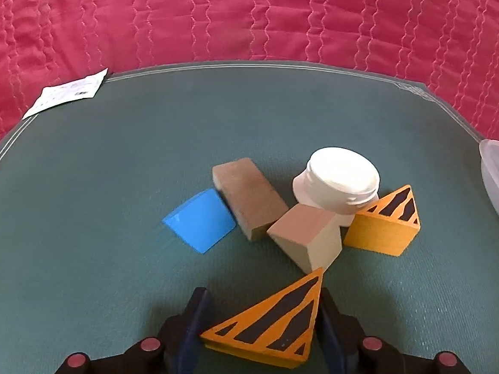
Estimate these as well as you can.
1. Farther one, the tan cube at (307, 238) or the green bench at (69, 223)?
The green bench.
2. Width of the tan cube at (307, 238) please.
3.8 centimeters.
3. How much jaw opening does the brown rectangular block at (249, 198) require?
3.1 centimeters.
4. Which is the more faraway one, the brown rectangular block at (249, 198) or the white paper slip at (64, 93)?
The white paper slip.
